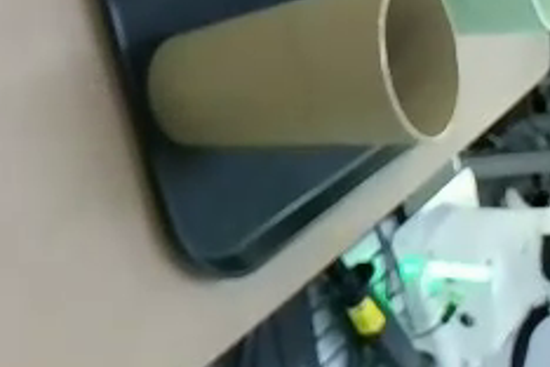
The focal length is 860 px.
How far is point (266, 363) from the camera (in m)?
0.750
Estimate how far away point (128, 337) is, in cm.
44.6
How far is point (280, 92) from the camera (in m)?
0.417
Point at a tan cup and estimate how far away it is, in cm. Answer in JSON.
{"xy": [353, 64], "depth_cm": 38.9}
